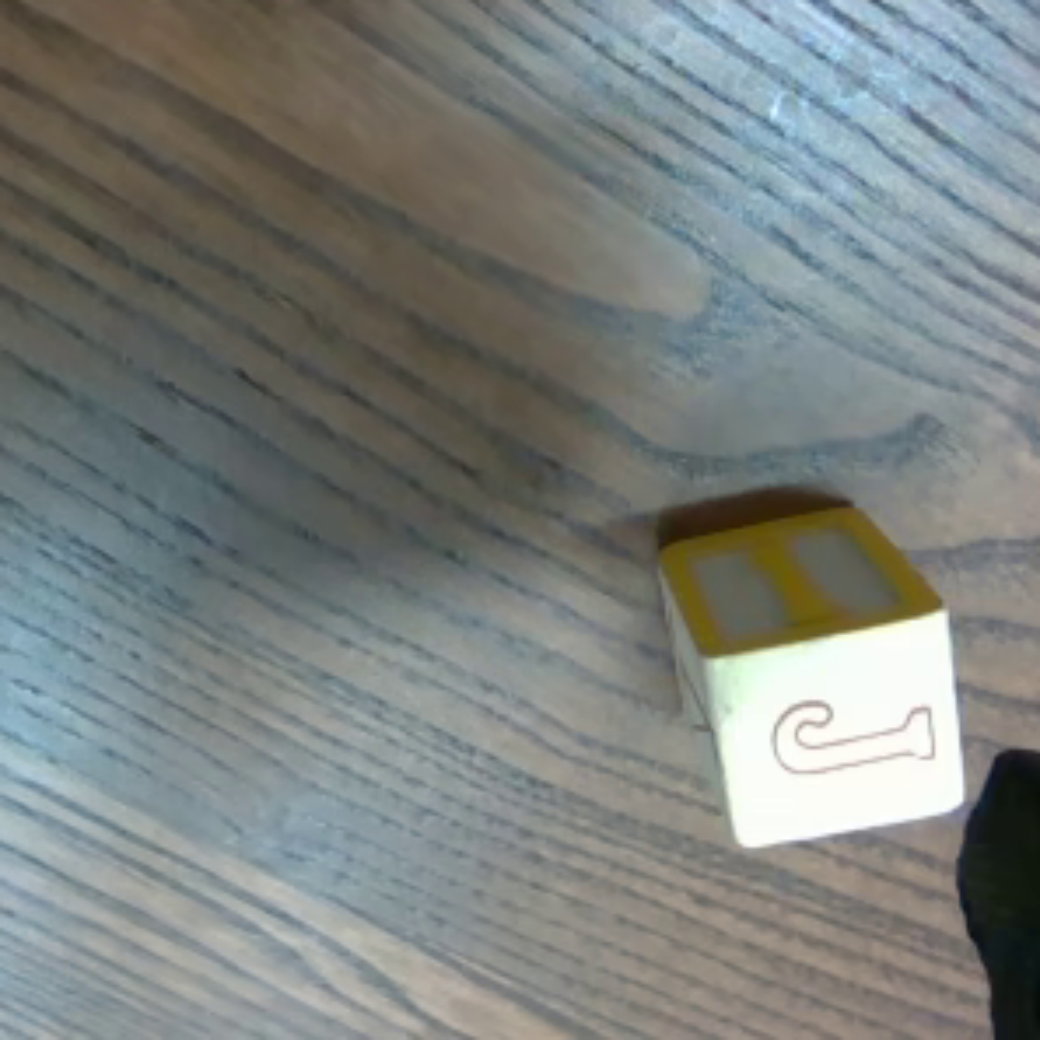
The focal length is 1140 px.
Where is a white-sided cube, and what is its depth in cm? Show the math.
Position in the image: (807, 607)
Endpoints: (788, 518), (849, 827)
Apparent size = √((849 - 788)² + (827 - 518)²) = 315 px
Physical size ≈ 4.1 cm
Distance = focal length × physical size / apparent size = 1140 × 4.1 / 315 = 14.8 cm
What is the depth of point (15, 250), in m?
0.156
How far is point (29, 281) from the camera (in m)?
0.157
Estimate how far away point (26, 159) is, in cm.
15.1
